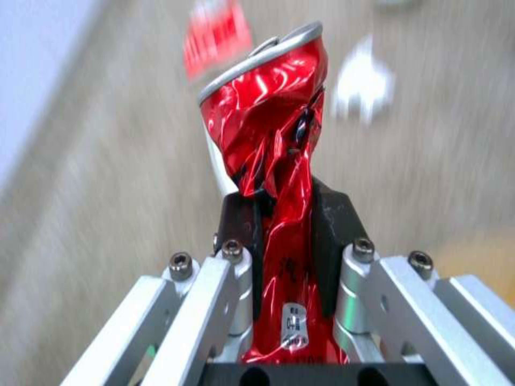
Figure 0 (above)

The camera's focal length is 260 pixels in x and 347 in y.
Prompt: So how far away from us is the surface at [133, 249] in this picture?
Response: About 16.0 inches

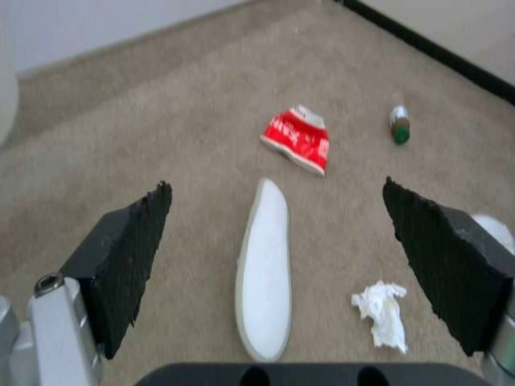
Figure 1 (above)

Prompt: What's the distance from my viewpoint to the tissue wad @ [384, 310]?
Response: About 16.7 inches

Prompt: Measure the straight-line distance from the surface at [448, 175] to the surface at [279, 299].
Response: About 24.6 inches

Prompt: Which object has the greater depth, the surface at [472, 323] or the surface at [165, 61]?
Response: The surface at [165, 61]

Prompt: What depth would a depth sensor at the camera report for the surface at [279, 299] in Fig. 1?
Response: About 15.5 inches

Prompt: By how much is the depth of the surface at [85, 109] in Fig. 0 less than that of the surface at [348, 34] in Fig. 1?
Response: 21.3 inches

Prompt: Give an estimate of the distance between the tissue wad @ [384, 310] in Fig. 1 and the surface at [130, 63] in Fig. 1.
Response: About 28.8 inches

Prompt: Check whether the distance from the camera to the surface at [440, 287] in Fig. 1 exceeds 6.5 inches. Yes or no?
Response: No

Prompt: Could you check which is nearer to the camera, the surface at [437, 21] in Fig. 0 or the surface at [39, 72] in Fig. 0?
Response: The surface at [437, 21] in Fig. 0

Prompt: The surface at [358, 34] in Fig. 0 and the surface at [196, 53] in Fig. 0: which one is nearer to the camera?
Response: The surface at [358, 34] in Fig. 0

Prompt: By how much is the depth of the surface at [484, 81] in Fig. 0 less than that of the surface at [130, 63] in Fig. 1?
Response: 13.7 inches

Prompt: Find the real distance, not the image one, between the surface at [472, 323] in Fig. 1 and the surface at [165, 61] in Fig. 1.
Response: About 31.3 inches

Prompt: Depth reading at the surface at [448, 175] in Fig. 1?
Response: About 28.6 inches

